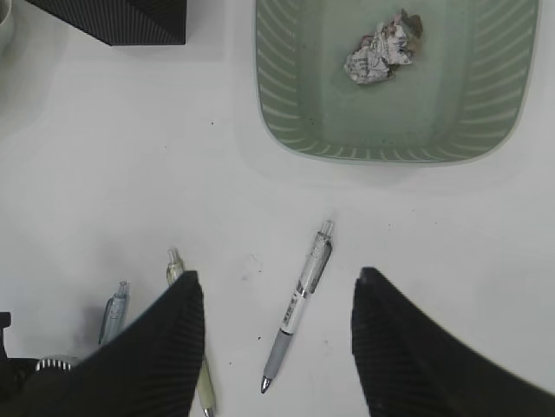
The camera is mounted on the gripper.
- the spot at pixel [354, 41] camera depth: 326 mm.
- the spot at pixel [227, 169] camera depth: 355 mm.
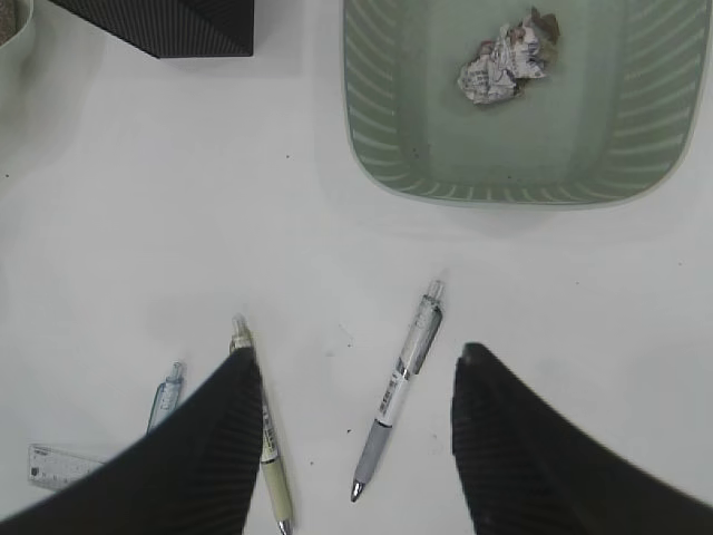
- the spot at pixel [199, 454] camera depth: 77 mm.
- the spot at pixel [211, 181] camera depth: 369 mm.
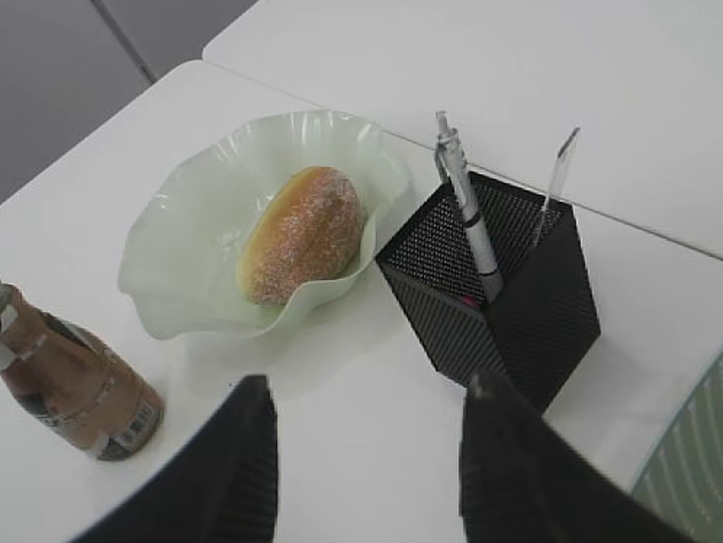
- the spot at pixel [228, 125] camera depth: 705 mm.
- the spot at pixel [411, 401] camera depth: 427 mm.
